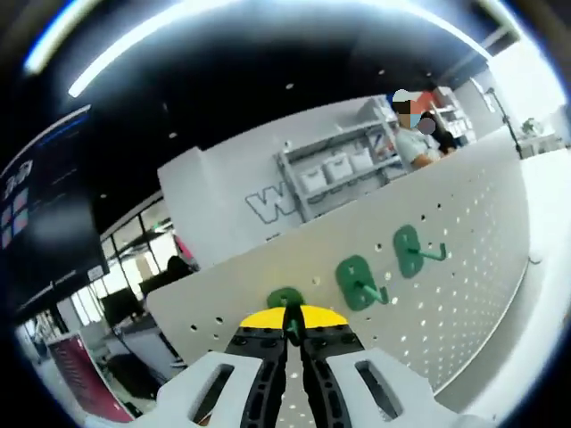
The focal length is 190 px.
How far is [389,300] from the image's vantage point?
12.6 cm

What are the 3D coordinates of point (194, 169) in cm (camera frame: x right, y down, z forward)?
(-135.1, -68.7, 239.0)

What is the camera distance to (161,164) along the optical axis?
2.351 m

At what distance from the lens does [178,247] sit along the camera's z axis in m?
2.115

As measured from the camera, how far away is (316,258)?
12.2 cm

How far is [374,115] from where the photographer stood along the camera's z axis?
87.82 inches

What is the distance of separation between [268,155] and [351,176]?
47.65 inches

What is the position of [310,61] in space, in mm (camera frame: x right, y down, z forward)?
(243, -1850, 1653)

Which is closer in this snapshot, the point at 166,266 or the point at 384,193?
the point at 384,193

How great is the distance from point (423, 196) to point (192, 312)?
20.5cm

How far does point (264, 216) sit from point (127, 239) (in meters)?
3.081

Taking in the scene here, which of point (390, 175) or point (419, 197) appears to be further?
point (390, 175)

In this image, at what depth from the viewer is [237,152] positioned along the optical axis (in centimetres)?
256.4

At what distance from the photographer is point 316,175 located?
2028 millimetres

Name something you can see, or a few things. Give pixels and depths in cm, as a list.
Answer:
- pegboard [445, 267]: 13.2 cm

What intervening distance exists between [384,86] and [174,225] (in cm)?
403.1

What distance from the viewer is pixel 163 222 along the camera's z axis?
2.869 metres

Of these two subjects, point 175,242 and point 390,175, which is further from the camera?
point 390,175
